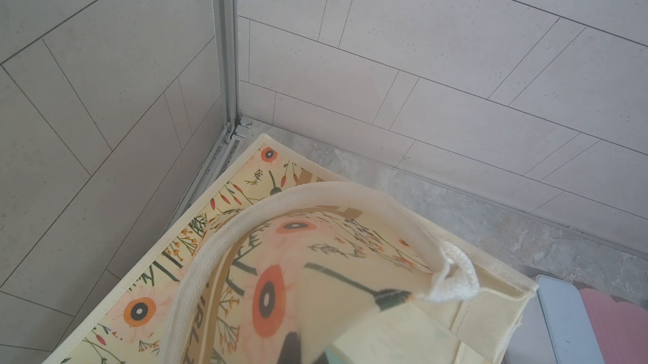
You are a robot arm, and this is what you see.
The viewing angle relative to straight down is 42 degrees.
